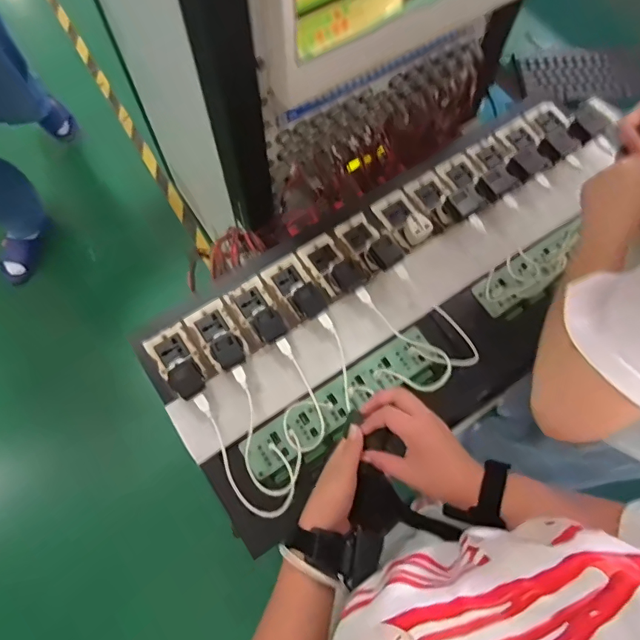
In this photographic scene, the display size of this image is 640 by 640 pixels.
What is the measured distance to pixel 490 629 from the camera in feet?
0.879

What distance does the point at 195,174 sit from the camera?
1300 millimetres

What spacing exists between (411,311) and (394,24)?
419 mm

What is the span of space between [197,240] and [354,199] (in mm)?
898

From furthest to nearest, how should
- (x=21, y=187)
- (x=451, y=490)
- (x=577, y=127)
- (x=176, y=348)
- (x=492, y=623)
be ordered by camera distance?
1. (x=21, y=187)
2. (x=577, y=127)
3. (x=176, y=348)
4. (x=451, y=490)
5. (x=492, y=623)

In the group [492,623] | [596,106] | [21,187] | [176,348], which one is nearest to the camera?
[492,623]

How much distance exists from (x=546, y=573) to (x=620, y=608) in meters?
0.044

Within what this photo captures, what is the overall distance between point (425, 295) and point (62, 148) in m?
1.613

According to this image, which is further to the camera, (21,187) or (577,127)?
(21,187)

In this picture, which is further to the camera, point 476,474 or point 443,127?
point 443,127

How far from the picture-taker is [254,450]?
0.672 metres

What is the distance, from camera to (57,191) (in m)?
1.765

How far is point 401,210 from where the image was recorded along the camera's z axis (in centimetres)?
78.3

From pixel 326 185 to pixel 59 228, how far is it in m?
1.303

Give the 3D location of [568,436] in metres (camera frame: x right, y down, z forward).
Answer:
(0.203, 0.095, 0.386)

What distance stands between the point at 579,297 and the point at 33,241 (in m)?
1.710

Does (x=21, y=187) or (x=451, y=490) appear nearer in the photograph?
(x=451, y=490)

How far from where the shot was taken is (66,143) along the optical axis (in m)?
1.769

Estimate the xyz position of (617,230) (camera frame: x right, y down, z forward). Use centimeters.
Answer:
(29.2, -8.8, 46.3)

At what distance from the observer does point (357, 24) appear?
608 mm

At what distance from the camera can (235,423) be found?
675 mm

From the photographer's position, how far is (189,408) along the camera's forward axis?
0.680 meters

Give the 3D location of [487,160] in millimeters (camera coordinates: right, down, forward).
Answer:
(292, -278, 822)
